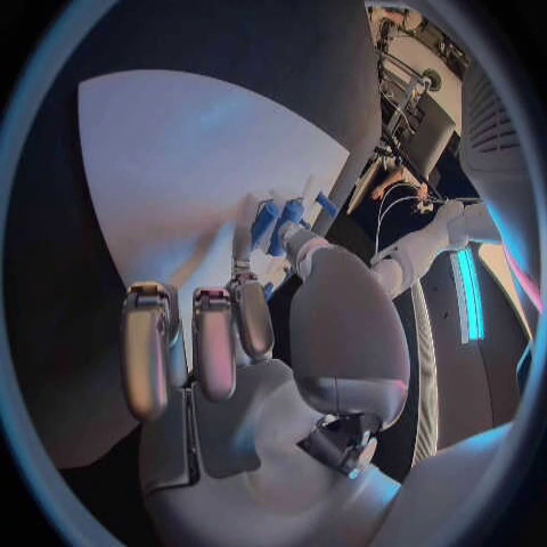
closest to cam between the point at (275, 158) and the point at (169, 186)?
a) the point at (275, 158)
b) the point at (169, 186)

b) the point at (169, 186)

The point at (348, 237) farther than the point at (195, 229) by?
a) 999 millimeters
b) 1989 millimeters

b) 1989 millimeters

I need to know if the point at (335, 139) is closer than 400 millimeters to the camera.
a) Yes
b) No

a) Yes

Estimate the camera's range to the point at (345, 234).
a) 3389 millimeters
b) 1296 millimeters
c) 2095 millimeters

c) 2095 millimeters

